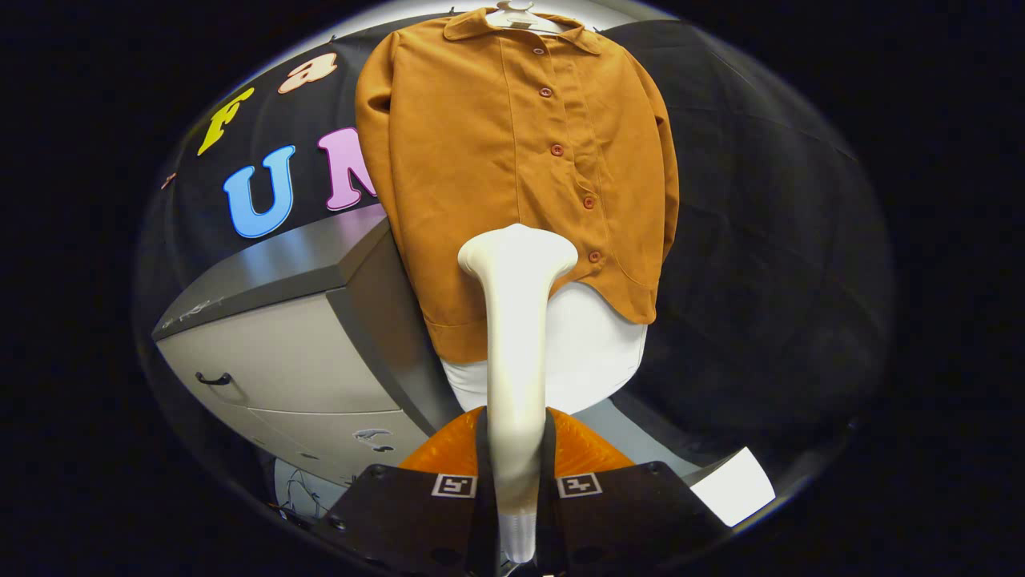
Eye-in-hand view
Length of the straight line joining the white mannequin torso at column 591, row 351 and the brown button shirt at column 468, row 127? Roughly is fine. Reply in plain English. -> 0.40 metres
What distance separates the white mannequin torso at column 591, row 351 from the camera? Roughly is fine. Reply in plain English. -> Depth: 0.40 metres.
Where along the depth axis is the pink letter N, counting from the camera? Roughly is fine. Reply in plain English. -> That's 0.50 metres.
